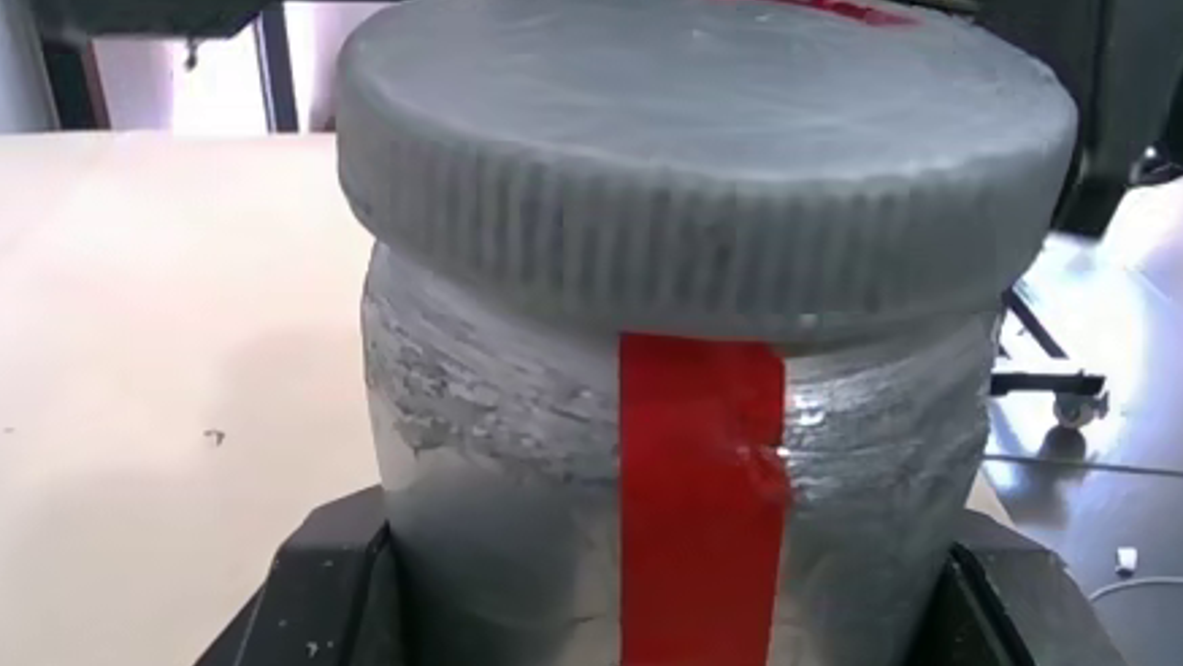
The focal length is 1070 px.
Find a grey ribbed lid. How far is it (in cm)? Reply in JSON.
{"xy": [621, 152], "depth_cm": 5.6}
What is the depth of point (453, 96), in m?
0.062
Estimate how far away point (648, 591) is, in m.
0.066
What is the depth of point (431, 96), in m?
0.062
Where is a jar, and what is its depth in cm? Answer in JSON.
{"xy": [710, 228], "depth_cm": 5.6}
